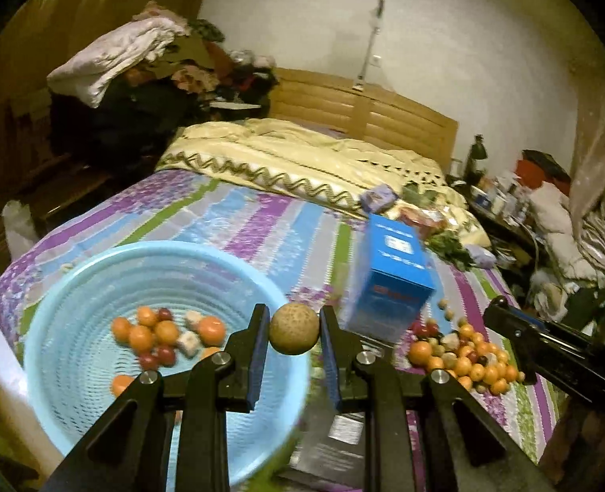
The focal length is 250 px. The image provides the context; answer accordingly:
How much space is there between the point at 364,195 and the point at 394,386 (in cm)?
79.0

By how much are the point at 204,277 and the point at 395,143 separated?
1.69 meters

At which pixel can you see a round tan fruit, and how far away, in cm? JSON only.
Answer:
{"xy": [293, 329], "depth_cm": 10.8}

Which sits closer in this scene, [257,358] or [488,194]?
[257,358]

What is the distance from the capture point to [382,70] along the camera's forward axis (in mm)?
1392

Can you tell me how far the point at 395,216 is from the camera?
0.83 meters

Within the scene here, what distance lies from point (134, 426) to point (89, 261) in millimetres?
342

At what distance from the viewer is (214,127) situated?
1070 mm

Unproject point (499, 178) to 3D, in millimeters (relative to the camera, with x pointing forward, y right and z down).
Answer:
(1405, 1544, -534)

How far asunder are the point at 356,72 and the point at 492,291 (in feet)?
5.43

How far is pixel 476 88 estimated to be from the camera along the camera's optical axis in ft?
4.12

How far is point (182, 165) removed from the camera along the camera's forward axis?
33.49 inches

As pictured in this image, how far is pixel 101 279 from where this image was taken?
0.894ft

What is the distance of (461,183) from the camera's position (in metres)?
1.43

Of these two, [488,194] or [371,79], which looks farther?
[371,79]

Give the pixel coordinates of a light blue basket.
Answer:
(70, 286)

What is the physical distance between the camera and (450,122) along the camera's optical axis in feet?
4.70

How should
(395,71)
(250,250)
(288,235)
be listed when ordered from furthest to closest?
1. (395,71)
2. (288,235)
3. (250,250)

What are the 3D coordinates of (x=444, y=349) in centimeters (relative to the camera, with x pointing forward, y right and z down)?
(38.7, 27.7, 19.8)
